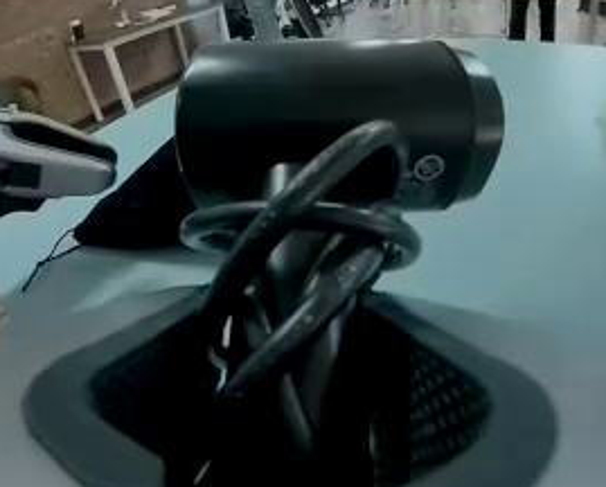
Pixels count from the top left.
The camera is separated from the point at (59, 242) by 30.0 centimeters.
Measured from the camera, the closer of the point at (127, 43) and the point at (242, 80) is the point at (242, 80).
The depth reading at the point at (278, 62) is 9.7 centimeters.
